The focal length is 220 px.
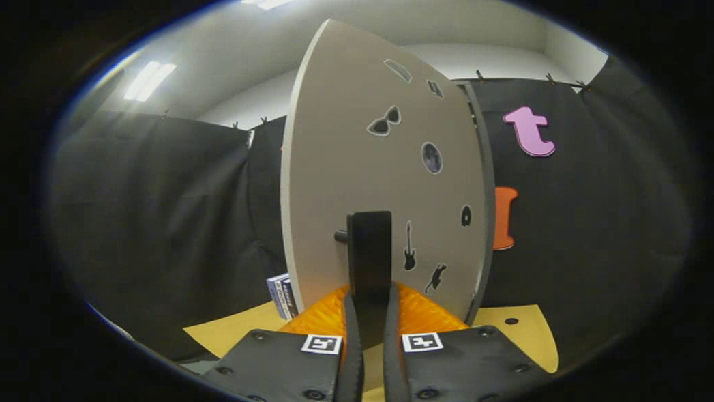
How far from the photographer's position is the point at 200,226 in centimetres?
109.7

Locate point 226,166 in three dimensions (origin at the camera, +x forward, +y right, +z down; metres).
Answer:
(1.286, -0.870, -0.265)

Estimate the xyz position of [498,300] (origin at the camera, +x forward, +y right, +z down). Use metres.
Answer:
(0.708, 0.588, 0.477)

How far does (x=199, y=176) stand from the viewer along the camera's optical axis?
1125 mm

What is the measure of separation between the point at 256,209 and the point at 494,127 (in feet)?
4.58

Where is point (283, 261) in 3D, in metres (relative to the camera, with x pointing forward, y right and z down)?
(1.228, -0.440, 0.400)

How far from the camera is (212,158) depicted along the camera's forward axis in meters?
1.21

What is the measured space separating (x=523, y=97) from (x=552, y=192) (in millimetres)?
503

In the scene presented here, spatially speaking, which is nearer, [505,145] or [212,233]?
[505,145]

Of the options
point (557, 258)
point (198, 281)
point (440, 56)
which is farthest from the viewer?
point (440, 56)

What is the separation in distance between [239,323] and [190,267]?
516mm

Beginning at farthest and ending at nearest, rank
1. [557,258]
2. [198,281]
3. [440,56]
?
[440,56] > [198,281] > [557,258]

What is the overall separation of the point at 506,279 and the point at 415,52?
202.2 cm

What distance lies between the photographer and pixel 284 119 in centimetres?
136.1

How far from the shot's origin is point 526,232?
672 mm

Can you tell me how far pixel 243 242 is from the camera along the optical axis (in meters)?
1.28

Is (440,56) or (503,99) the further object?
(440,56)

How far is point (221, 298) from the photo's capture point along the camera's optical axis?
109.2 centimetres

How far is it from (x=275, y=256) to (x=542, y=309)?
1452mm

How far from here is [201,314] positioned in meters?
0.93

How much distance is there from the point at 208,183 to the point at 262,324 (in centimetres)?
98.2

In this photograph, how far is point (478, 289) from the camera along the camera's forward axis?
1.153 ft

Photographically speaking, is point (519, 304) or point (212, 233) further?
point (212, 233)
